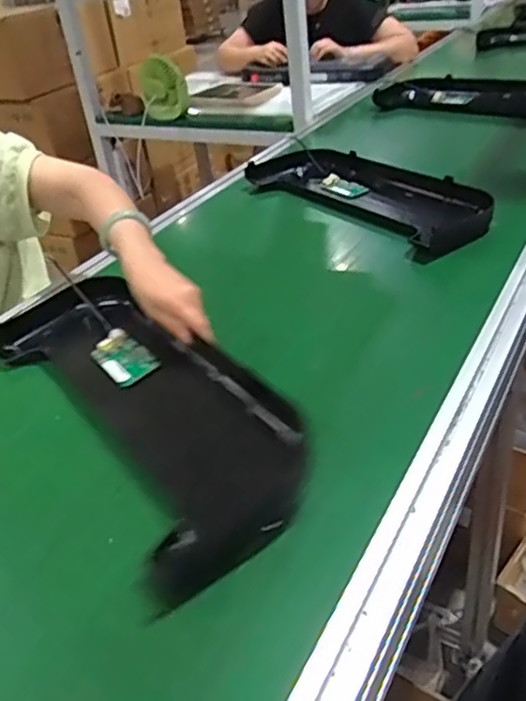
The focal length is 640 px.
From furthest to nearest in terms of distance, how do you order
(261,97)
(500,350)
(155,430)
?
(261,97), (500,350), (155,430)

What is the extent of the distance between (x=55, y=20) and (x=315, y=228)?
4.318 feet

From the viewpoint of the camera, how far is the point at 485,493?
1.236m

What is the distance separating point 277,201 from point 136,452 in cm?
70.1

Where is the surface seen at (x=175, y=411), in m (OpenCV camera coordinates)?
(-0.092, 0.064, 0.674)

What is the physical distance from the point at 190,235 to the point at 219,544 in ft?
2.552

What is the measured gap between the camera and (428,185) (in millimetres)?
1108

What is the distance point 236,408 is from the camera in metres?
0.649

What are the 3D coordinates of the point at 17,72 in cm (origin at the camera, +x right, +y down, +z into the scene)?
(-78.4, -88.7, 200.0)

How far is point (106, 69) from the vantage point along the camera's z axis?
236.5 cm

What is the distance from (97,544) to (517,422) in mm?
886

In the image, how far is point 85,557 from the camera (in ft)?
1.862

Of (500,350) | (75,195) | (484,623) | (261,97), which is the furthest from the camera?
(261,97)

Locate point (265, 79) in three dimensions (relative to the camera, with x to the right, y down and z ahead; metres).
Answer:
(0.009, -0.877, 2.030)

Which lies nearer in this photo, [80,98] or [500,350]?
[500,350]

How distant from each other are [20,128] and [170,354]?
160.2 centimetres

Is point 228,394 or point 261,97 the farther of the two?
point 261,97

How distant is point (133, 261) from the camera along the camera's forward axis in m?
0.773

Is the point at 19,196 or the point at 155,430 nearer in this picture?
the point at 155,430

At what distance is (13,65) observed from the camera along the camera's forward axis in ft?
6.524

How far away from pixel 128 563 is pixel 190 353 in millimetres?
270

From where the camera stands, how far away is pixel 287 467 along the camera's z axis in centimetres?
58.4

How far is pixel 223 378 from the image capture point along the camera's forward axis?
0.697m
